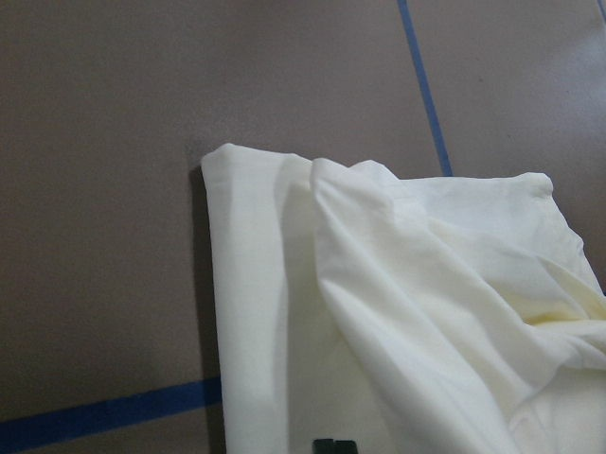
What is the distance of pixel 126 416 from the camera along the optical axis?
156 millimetres

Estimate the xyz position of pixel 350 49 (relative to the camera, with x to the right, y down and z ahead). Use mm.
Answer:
(30, -114, 278)

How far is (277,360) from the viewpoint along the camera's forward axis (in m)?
0.184

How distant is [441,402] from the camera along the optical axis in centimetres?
17.6

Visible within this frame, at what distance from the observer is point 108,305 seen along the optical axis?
6.44 inches

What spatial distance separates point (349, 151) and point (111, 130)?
12.7cm

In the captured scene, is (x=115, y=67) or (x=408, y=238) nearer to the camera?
(x=115, y=67)

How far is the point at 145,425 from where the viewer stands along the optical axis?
15.9 centimetres

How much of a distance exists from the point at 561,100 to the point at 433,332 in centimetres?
34.3

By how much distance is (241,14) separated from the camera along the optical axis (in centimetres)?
23.9

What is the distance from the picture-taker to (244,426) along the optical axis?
171 millimetres

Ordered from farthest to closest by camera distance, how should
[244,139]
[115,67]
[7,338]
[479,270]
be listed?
[479,270] > [244,139] > [115,67] > [7,338]

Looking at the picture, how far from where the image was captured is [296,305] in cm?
19.7

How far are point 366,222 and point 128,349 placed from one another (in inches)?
4.68

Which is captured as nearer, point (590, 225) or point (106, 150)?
point (106, 150)

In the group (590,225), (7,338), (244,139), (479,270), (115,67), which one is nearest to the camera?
(7,338)

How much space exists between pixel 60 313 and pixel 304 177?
0.118 m

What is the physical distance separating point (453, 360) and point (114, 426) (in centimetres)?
13.9

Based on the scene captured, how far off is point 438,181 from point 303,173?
0.110 m

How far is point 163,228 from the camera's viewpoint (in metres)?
0.183

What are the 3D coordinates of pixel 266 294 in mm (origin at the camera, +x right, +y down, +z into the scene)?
(-16, 28, 190)

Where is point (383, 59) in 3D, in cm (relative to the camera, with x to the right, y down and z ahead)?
(5.4, -11.4, 29.4)

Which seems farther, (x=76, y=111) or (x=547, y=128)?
(x=547, y=128)
